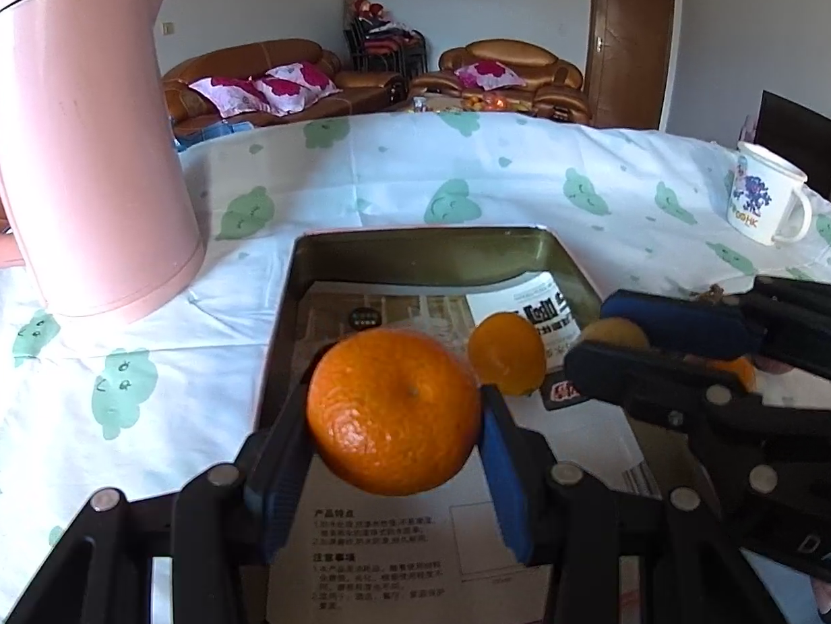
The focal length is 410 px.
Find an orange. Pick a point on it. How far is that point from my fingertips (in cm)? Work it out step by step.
Where the fingertips would meet: pixel (394, 399), depth ≈ 13.1 cm
Orange: pixel (393, 409), depth ≈ 9.3 cm
Forward = object depth - fingertip depth = 9.3 - 13.1 = -3.8 cm
Right of the fingertips ≈ 0.0 cm
Down from the fingertips ≈ -0.7 cm
Straight-line distance = √(forward² + right² + down²) = √((-3.8)² + 0.0² + (-0.7)²) = 3.9 cm
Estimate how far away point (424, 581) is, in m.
0.119
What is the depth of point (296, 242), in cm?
21.6
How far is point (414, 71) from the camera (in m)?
3.704
